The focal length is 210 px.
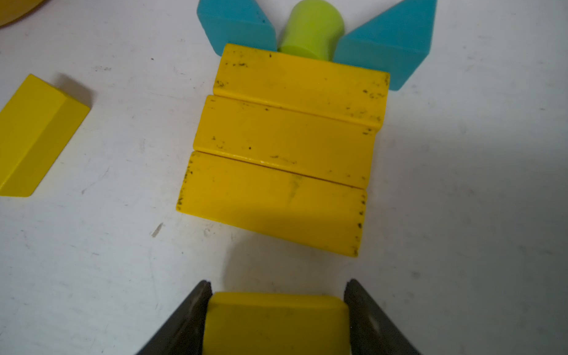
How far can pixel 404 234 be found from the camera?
0.11 m

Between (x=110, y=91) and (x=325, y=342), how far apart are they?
6.88 inches

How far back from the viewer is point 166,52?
130 millimetres

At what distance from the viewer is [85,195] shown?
117 millimetres

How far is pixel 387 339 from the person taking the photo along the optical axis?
0.07 metres

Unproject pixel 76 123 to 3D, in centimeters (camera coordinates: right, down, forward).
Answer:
(-12.6, -3.1, 12.1)

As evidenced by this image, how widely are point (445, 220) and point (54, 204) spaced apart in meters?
0.22

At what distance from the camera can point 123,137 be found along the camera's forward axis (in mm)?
122

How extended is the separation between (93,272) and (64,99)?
0.297ft

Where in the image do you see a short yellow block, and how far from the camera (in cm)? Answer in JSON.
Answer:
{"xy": [275, 323], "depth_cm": 8.4}

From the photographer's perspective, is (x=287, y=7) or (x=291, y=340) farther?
(x=287, y=7)

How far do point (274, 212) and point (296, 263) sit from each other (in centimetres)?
3.0

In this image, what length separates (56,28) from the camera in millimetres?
135

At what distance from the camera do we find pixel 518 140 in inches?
4.58

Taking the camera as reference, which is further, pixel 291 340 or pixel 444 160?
pixel 444 160

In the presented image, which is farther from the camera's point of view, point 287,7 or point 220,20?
point 287,7

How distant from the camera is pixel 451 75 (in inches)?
4.85

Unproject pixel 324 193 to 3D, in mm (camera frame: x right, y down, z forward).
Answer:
(19, 7, 100)
